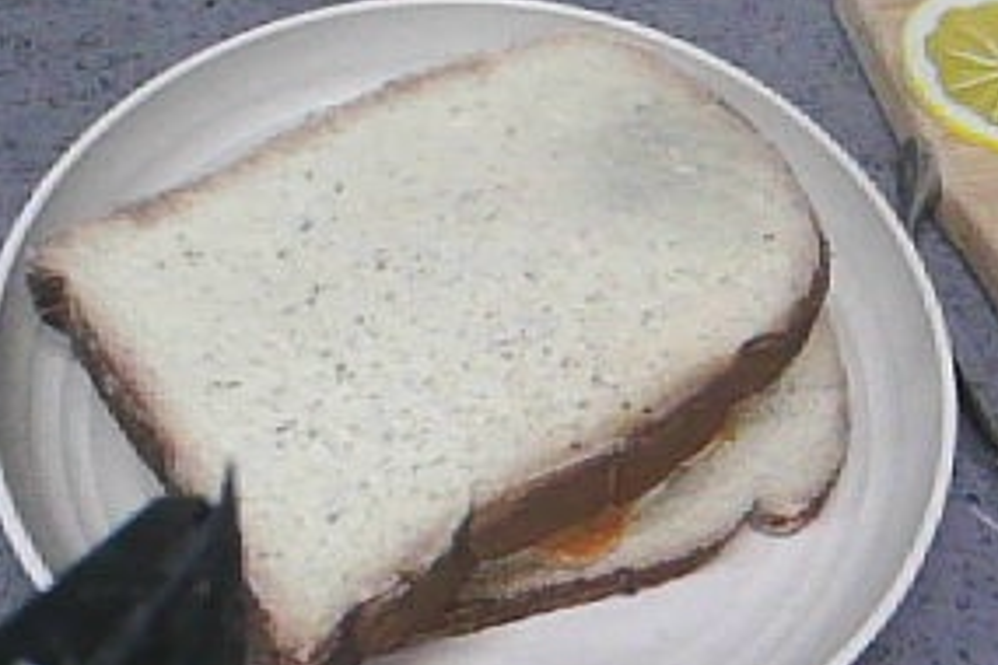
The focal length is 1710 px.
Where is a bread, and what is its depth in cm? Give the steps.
Location: (449, 316)
Edges: (169, 482), (745, 122)
Apparent size = √((745 − 169)² + (482 − 122)²) = 679 px
True size ≈ 13.8 cm
Distance from the camera = focal length × true size ÷ apparent size = 1710 × 13.8 ÷ 679 = 34.8 cm
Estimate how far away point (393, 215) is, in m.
0.344
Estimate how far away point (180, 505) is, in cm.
10.5
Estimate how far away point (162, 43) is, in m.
0.431
